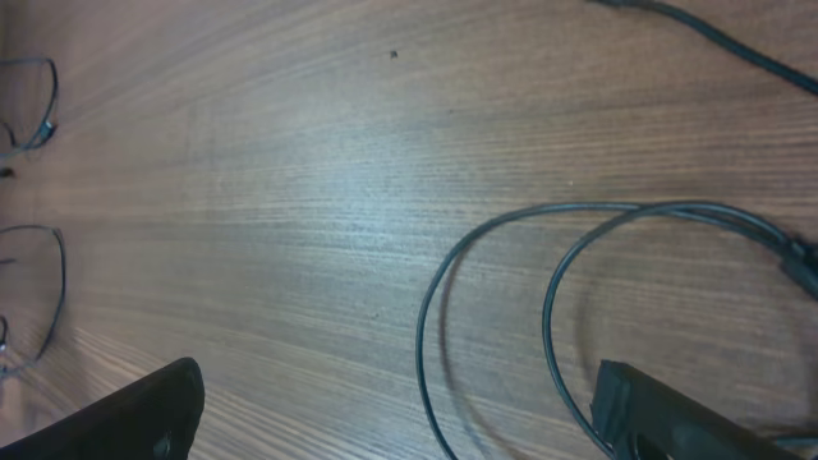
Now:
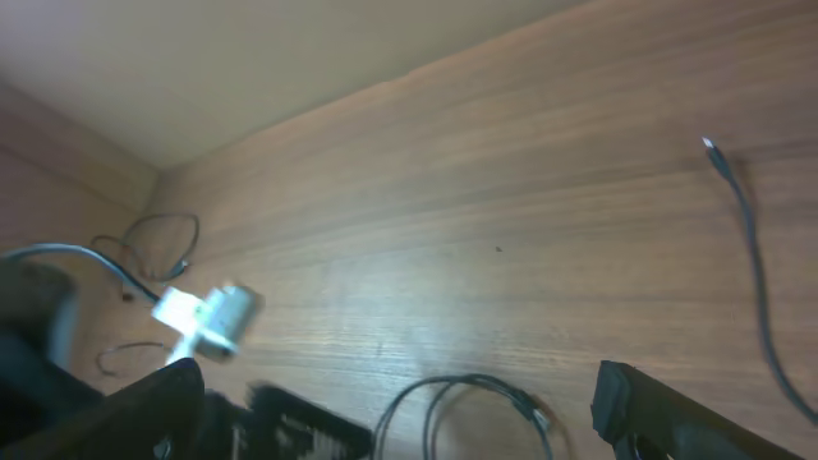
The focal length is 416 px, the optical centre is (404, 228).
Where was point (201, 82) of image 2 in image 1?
out of view
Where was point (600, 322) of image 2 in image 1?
[527, 151]
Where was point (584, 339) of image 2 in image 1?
[504, 177]
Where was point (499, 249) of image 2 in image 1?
[393, 54]
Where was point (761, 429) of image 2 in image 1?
[739, 293]
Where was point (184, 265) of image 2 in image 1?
[49, 126]
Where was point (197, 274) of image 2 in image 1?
[64, 136]
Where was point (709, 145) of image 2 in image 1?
out of view
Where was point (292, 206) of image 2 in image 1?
[147, 29]
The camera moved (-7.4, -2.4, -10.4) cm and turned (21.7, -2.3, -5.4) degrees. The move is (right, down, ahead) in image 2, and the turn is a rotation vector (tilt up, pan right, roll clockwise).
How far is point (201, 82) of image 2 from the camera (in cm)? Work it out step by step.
Match in image 1: out of view, so can't triangulate
Depth by eye: about 66.8 cm
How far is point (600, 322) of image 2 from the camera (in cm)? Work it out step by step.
Match in image 1: (527, 151)
Lens distortion: small
With the camera's turn undone = (527, 151) rotated by (-21.7, 2.3, 5.4) degrees = (546, 323)
Disparity in x = 546 - 600 = -54 px
Pixels from centre = 546 - 404 = 142 px
Depth = (focal length * move right - pixels from centre * move ahead) / disparity = (416 * (-7.4) - 142 * (-10.4)) / (-54) = (-3078.4 - (-1476.8)) / (-54) = -1601.6 / (-54) = 29.7 cm
